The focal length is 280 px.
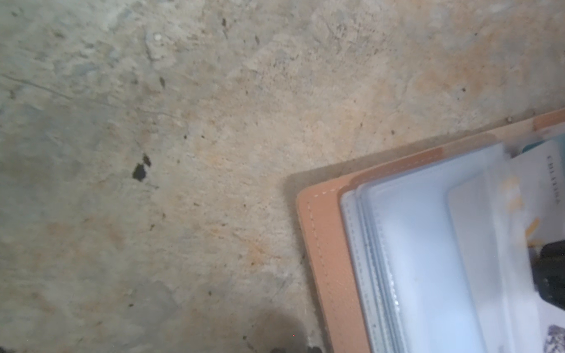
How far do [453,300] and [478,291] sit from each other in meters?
0.011

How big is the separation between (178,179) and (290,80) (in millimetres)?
45

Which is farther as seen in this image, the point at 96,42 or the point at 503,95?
the point at 503,95

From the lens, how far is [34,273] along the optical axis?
0.078 metres

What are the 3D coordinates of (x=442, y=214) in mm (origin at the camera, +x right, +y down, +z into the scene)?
(56, 13, 94)

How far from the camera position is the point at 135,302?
82 millimetres

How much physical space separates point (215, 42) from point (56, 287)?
0.261 feet

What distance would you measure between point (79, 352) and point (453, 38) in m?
0.155

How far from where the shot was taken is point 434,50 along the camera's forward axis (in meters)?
0.102

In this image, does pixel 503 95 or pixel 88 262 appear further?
pixel 503 95

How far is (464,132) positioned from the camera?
0.103 meters

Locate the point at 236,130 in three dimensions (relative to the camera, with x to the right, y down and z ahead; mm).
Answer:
(-14, -13, 89)

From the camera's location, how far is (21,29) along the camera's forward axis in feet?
0.265

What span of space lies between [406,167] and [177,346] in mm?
90

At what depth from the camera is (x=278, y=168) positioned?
0.091 meters

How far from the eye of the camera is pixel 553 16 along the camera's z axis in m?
0.111

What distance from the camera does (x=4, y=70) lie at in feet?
0.261

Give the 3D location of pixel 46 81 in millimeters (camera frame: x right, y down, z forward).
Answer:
(-63, -24, 81)

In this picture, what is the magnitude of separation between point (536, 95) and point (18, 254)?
7.19 inches

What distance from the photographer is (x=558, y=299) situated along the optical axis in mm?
94
